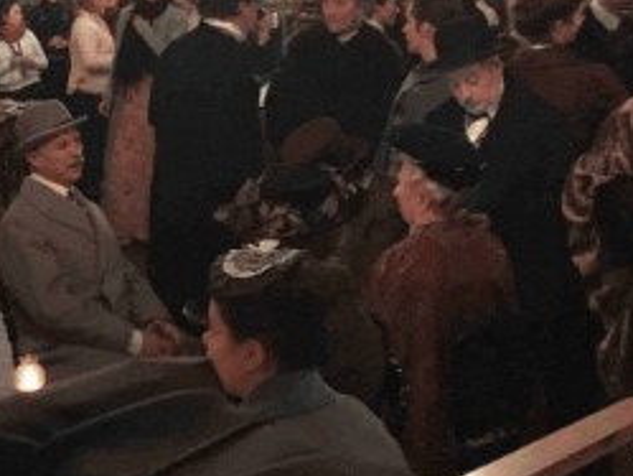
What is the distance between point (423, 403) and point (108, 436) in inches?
68.0

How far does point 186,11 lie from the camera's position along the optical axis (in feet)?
36.9

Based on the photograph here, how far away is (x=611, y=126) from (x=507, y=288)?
16.4 inches

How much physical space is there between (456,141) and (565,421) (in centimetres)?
88

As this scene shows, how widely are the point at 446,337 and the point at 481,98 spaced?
59.3 inches

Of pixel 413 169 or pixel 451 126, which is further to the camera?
pixel 451 126

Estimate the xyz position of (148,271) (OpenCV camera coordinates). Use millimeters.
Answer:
(-664, 129, 6807)

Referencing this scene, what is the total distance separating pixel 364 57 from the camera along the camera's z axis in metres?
6.30

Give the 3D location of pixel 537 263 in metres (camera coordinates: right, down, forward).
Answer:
(0.55, 0.06, 4.29)

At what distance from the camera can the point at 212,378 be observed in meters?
2.56

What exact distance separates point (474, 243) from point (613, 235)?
0.98ft

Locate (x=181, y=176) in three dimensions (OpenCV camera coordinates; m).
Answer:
(-0.50, -0.23, 6.36)

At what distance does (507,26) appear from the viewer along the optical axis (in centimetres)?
802

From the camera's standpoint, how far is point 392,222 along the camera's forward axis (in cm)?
464

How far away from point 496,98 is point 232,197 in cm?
154

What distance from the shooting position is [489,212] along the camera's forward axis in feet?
14.1

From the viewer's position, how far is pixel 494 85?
5.05 m

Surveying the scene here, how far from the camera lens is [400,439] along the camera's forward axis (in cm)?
381

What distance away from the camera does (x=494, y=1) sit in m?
8.32
